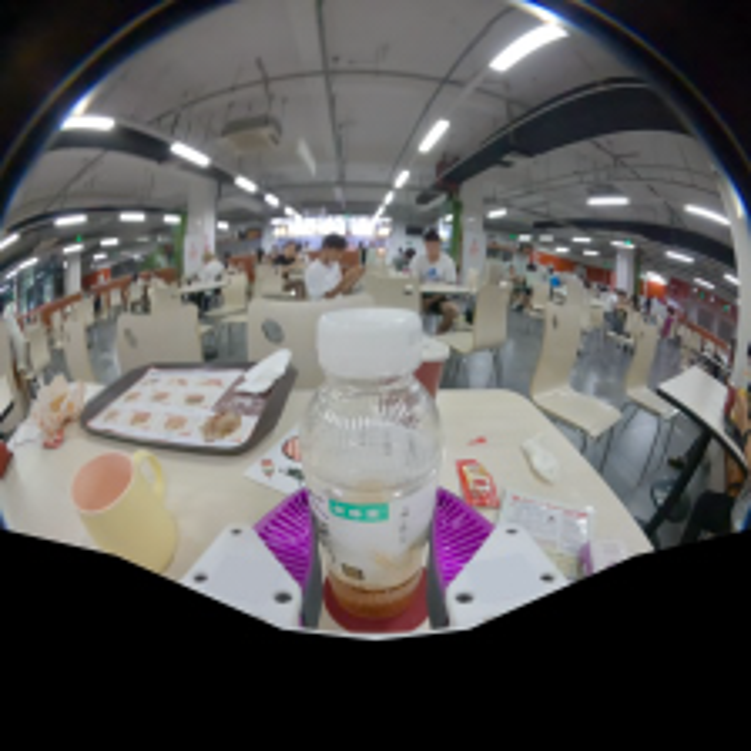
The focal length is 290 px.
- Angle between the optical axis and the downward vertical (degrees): 66°
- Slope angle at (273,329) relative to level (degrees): 69°
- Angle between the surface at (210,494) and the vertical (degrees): 90°
